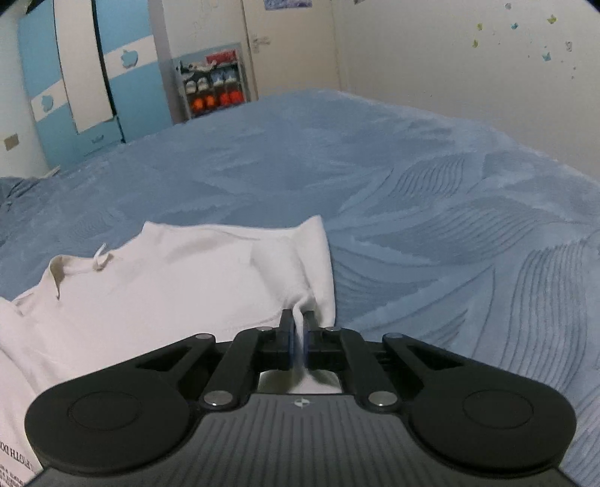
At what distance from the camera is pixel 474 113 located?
1.028m

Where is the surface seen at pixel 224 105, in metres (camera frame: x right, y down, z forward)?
(-0.604, -1.185, 1.986)

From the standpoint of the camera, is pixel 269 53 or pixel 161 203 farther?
pixel 269 53

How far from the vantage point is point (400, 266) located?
20.4cm

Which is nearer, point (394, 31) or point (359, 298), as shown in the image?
point (359, 298)

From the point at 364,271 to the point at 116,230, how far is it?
15.64 inches

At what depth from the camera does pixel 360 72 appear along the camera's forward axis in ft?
5.895

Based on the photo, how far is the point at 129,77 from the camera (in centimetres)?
139.3

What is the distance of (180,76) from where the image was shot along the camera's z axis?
5.733 feet

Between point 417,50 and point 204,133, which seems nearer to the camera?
point 204,133

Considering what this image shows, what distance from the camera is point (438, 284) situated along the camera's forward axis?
18.2 centimetres

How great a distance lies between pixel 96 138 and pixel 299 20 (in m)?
1.848

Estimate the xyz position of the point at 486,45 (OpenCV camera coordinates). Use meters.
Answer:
(0.796, -0.896, 0.759)

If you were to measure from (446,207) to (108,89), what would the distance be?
2147 millimetres

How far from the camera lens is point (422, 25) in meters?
1.053

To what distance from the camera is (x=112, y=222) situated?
16.73 inches

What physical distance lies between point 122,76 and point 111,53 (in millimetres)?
216
